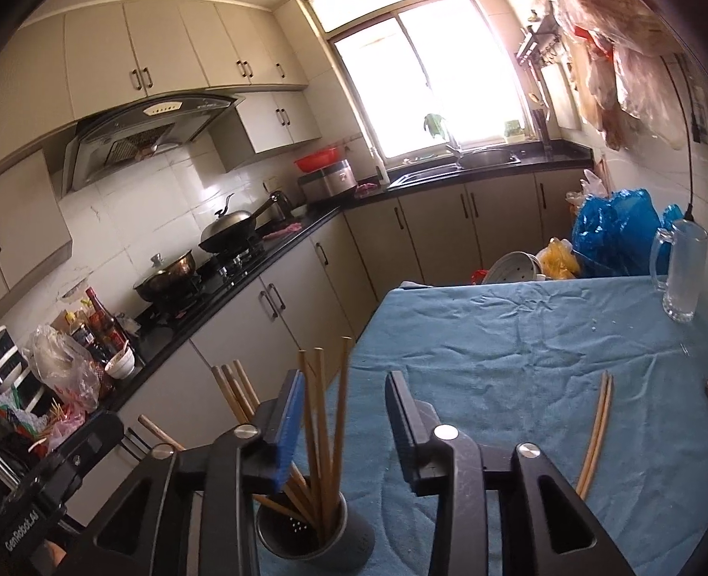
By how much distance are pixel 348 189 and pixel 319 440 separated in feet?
5.19

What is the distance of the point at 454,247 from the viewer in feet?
4.85

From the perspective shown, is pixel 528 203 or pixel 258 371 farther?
pixel 528 203

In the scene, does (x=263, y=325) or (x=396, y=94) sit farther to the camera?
(x=396, y=94)

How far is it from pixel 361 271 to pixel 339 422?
161.3cm

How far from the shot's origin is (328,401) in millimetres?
411

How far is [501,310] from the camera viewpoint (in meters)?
0.45

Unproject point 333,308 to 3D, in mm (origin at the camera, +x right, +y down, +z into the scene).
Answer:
(-107, 108, 1503)

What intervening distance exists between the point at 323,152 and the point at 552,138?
5.098ft

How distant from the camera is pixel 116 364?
0.60 meters

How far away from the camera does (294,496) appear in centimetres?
19.5

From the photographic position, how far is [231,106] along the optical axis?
1.12m

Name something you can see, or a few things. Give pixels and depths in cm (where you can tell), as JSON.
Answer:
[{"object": "glass mug", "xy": [681, 271]}, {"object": "metal pot", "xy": [169, 279], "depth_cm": 91.0}, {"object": "blue cloth", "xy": [509, 346], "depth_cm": 37.8}]

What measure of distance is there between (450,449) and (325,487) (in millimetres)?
158

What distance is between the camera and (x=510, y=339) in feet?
1.27

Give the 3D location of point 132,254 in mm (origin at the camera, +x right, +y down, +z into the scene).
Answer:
(-1061, -181, 1057)

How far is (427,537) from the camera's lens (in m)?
0.19

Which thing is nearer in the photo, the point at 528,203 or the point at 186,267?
the point at 186,267
